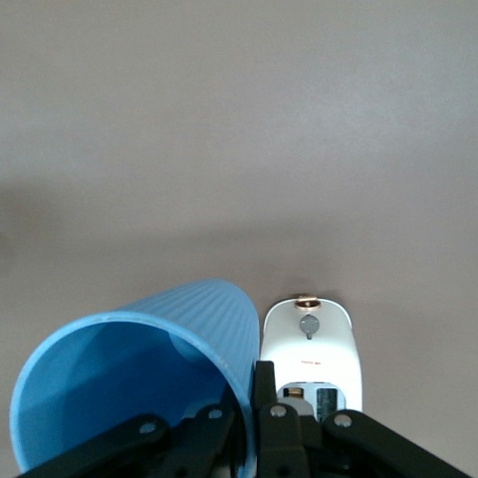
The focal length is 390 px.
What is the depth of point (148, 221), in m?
0.61
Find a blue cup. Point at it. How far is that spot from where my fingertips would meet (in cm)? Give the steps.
Where the fingertips would meet: at (254, 380), depth ≈ 16.4 cm
Blue cup: at (162, 356), depth ≈ 21.2 cm
Ahead = object depth - fingertip depth = 21.2 - 16.4 = 4.8 cm
Right of the fingertips ≈ -5.4 cm
Down from the fingertips ≈ 0.4 cm
Total distance = sqrt(ahead^2 + right^2 + down^2) = sqrt(4.8^2 + (-5.4)^2 + 0.4^2) = 7.2 cm
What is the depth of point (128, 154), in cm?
58.5
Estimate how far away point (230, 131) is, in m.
0.57
